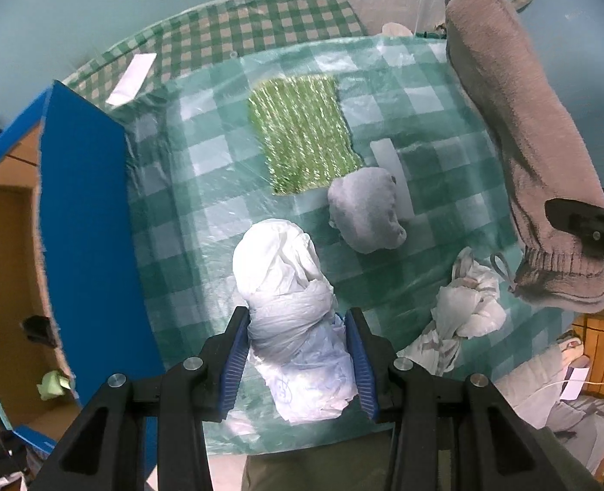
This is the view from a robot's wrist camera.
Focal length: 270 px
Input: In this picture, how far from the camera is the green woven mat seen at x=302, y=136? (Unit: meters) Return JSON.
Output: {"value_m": 0.193}
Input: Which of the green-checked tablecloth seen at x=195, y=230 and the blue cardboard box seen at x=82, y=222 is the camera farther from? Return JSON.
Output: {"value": "green-checked tablecloth"}
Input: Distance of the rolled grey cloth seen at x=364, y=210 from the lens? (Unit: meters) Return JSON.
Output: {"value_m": 0.164}
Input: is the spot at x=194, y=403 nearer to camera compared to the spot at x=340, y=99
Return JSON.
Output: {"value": true}
